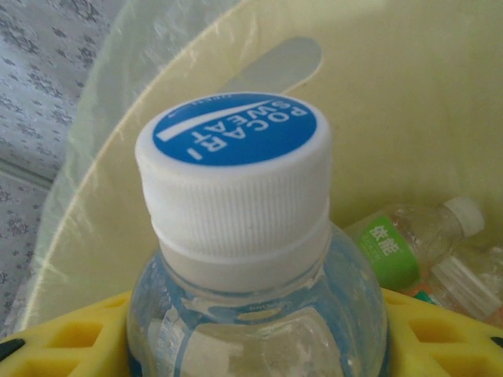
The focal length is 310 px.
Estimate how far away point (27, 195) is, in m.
0.74
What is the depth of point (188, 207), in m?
0.05
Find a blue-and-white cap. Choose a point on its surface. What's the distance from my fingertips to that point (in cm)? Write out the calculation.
Where the fingertips would meet: pixel (256, 304), depth ≈ 9.3 cm
Blue-and-white cap: pixel (234, 165), depth ≈ 5.1 cm
Forward = object depth − fingertip depth = 5.1 − 9.3 = -4.2 cm
Right of the fingertips ≈ -0.4 cm
Down from the fingertips ≈ -3.9 cm
Straight-line distance = √(forward² + right² + down²) = √((-4.2)² + (-0.4)² + (-3.9)²) = 5.7 cm
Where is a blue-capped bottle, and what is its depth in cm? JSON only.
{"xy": [254, 288], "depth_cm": 5.9}
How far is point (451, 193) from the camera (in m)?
0.24
